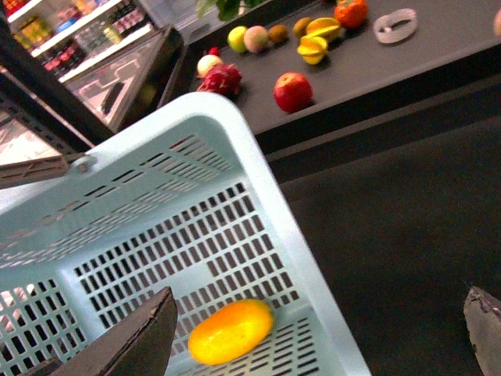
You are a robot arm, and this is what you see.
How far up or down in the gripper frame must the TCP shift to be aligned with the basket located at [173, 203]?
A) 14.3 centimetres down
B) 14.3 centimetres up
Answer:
A) 14.3 centimetres down
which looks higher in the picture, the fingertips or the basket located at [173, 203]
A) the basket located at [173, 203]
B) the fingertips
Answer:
A) the basket located at [173, 203]
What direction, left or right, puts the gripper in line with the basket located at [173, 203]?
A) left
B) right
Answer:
A) left
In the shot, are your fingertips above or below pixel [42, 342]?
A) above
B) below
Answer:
A) above
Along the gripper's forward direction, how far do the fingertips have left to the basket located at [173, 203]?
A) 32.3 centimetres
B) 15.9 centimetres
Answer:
A) 32.3 centimetres
